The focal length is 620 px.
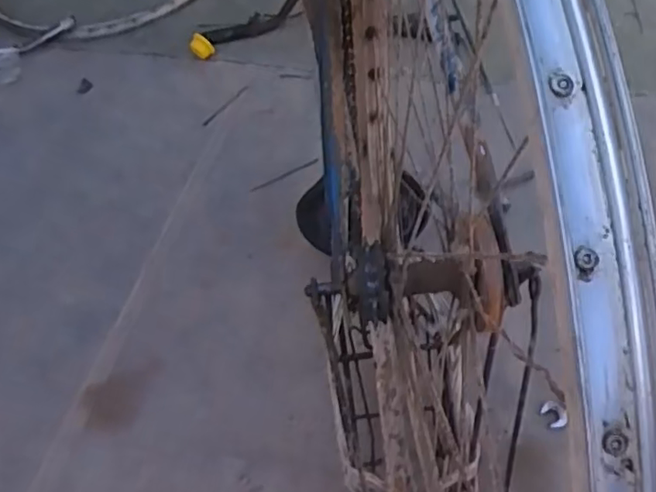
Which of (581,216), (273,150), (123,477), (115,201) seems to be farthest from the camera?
(273,150)

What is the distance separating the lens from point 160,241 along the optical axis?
0.978 m

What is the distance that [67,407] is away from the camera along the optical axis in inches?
32.95

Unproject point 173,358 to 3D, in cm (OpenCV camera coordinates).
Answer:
(-21.8, 15.9, 88.3)

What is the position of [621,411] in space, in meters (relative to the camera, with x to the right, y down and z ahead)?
(0.079, 0.045, 0.164)

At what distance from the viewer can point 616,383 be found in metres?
0.164

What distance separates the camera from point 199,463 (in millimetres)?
804

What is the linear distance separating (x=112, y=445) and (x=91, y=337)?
163 millimetres

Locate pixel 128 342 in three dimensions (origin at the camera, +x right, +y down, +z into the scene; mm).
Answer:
(-285, 139, 895)

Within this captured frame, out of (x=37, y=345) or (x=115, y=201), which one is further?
(x=115, y=201)

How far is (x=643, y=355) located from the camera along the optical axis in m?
0.159

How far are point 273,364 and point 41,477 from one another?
0.321m

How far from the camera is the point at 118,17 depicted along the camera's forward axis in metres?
1.258

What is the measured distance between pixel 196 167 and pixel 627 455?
3.130 ft

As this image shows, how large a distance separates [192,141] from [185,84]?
0.486 ft

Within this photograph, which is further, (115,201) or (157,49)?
(157,49)

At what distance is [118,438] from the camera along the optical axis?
80.9 cm

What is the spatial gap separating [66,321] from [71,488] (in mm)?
231

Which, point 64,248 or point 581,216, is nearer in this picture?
point 581,216

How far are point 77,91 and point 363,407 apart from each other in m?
0.796

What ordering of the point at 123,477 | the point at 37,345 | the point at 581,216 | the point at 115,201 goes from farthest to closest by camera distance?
the point at 115,201 > the point at 37,345 > the point at 123,477 > the point at 581,216

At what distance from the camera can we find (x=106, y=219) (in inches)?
37.81

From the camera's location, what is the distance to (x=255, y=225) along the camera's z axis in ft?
3.208
